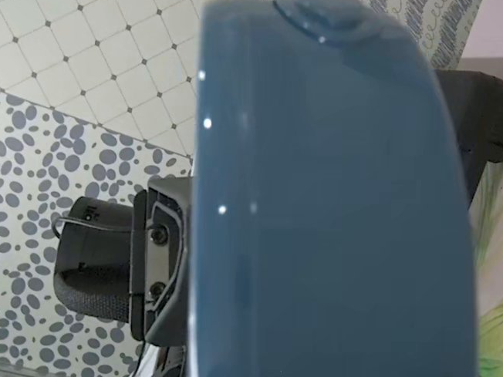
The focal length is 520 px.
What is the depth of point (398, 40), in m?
0.091
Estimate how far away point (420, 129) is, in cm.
8.3
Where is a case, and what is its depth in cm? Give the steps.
Location: (329, 295)
Edges: (189, 314), (475, 314)
Span in the image = 475 - 189 = 286 px
Actual span: about 4.2 cm
Distance from the camera = focal length * actual span / span in the image = 520 * 4.2 / 286 = 7.6 cm
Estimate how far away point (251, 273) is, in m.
0.071
